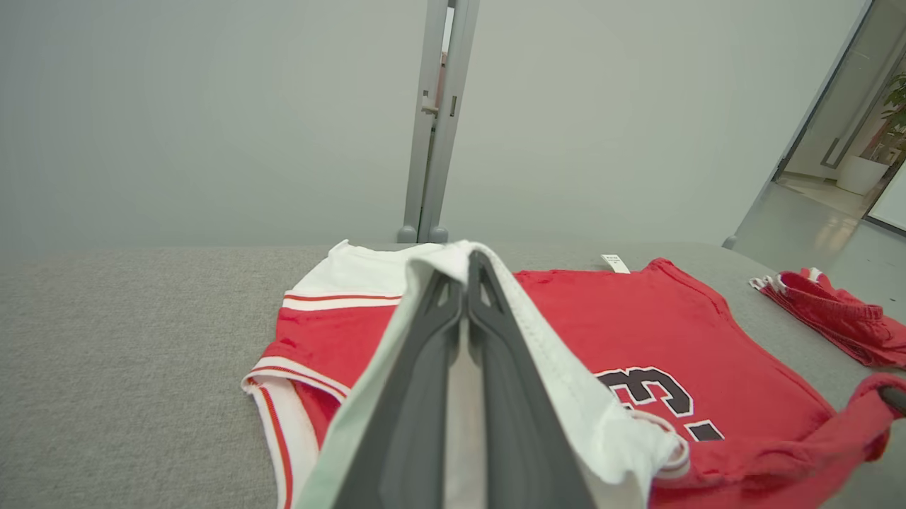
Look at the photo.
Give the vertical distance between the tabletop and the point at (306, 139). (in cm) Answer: 4.1 cm
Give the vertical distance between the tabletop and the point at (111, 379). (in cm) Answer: 0.0 cm
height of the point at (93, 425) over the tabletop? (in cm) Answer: 0.0 cm
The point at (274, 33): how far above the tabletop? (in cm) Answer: 19.2 cm
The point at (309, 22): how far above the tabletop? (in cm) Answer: 21.3 cm
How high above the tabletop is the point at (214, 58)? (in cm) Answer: 14.8 cm
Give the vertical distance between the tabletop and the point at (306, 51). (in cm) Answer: 17.5 cm
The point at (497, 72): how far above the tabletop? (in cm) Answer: 19.3 cm
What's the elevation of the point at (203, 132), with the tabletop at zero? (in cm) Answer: 3.8 cm
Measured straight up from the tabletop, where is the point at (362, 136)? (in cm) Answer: 5.6 cm
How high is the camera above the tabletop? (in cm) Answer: 19.4 cm
